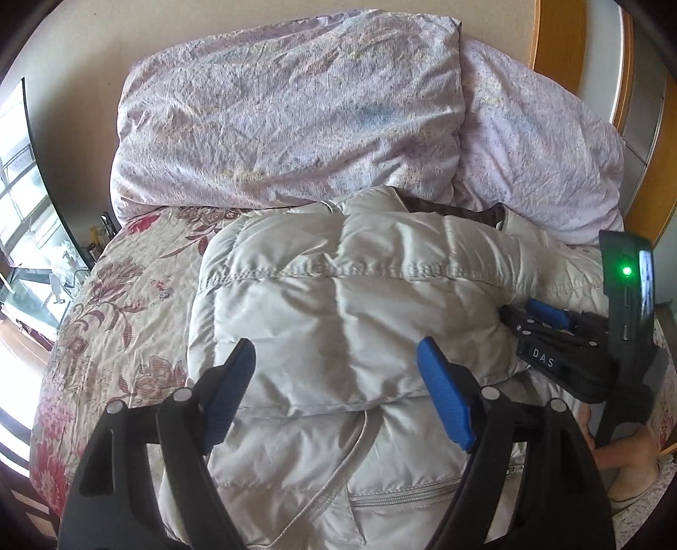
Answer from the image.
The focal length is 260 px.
<question>Can the camera see the jacket right now? Answer yes or no.</question>
<answer>yes</answer>
<question>Camera distance of the spot at 162,181? Tell me briefly.</question>
<answer>Maybe 0.326 m.</answer>
<question>Can the camera see the bed right now? Answer yes or no.</question>
<answer>yes</answer>
